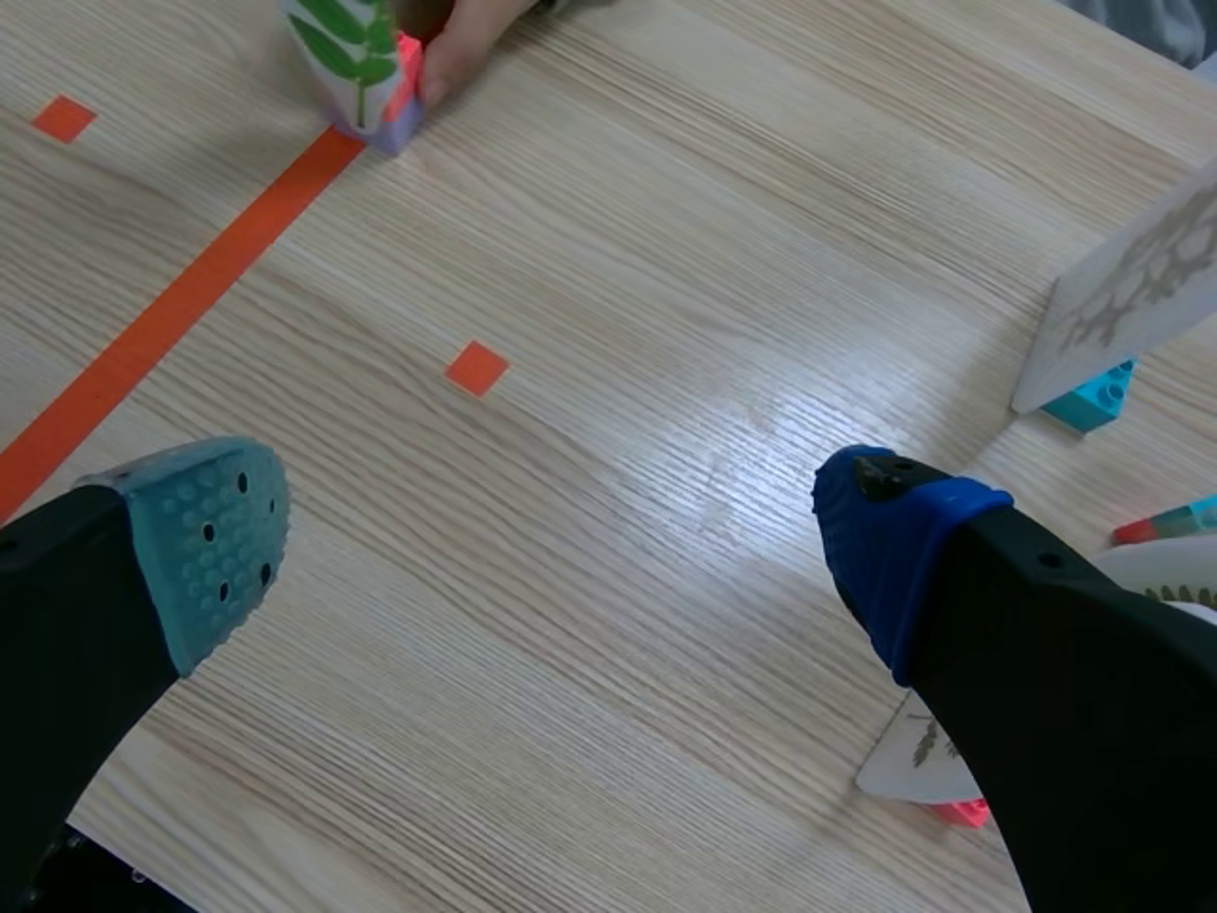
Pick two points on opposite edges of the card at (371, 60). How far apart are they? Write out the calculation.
Real span ≈ 4.5 cm
Opposite edges: (321, 85), (417, 38)
Span in pixels = √((417 - 321)² + (85 - 38)²) = 107 px
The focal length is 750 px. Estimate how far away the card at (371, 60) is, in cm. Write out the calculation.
Depth = focal length × real span / span in pixels = 750 × 4.5 / 107 = 31.5 cm
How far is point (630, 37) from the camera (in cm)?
38.8
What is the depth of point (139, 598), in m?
0.088
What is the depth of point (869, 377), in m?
0.337
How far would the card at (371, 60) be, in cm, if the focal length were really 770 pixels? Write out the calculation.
Depth = focal length × real span / span in pixels = 770 × 4.5 / 107 = 32.4 cm
